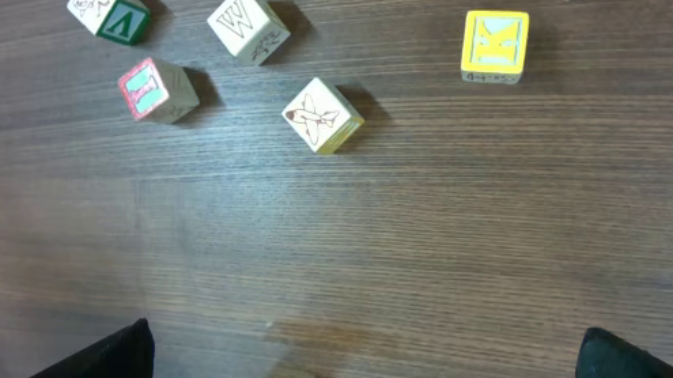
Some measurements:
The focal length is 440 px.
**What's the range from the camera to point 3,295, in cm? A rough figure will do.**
37 cm.

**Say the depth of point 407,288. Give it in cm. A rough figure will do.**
26 cm.

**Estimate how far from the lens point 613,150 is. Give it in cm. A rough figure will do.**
22 cm.

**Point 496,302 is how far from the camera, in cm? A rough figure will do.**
25 cm.

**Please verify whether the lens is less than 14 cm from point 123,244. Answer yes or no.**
No.

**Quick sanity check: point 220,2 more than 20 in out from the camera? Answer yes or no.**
No.

